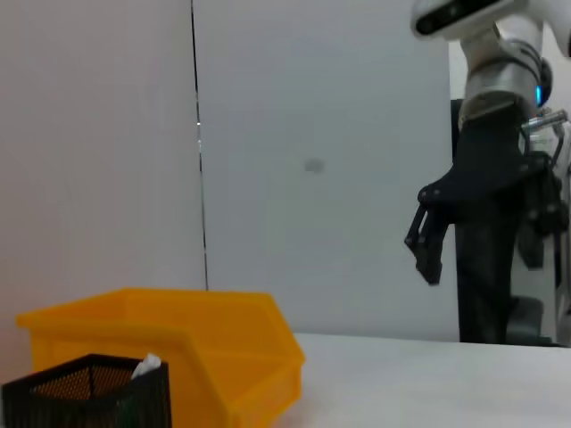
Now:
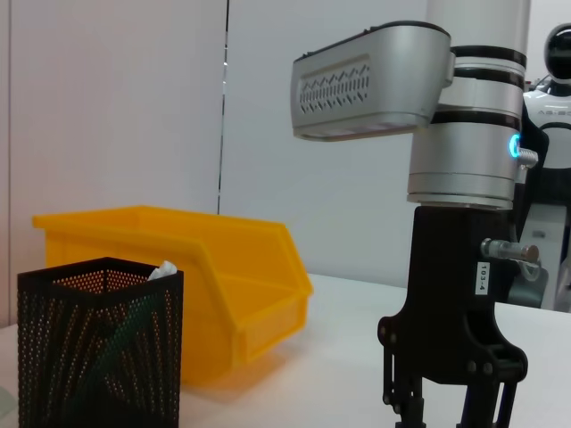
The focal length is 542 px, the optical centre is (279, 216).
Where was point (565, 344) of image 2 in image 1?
[564, 383]
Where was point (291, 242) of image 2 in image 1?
[278, 312]
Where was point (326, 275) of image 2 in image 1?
[321, 333]
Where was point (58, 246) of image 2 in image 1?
[44, 344]
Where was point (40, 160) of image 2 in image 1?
[22, 256]
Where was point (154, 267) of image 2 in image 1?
[139, 361]
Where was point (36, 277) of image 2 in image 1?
[21, 385]
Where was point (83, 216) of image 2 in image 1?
[67, 308]
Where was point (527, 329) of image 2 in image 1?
[525, 370]
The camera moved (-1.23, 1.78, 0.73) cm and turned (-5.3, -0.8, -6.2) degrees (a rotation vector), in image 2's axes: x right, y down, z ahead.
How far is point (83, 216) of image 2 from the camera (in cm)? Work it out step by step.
Match in image 1: (67, 308)
Lens distortion: small
Without the rotation = (67, 308) rotated by (5.3, 0.8, 6.2) degrees = (72, 234)
Disparity in y = 234 - 216 = 18 px
Pixels from centre = 234 - 216 = 18 px
Depth = (focal length * move down - pixels from centre * move ahead) / disparity = (542 * 1.78 - 18 * 0.73) / 18 = (964.76 - 13.14) / 18 = 951.62 / 18 = 52.9 cm
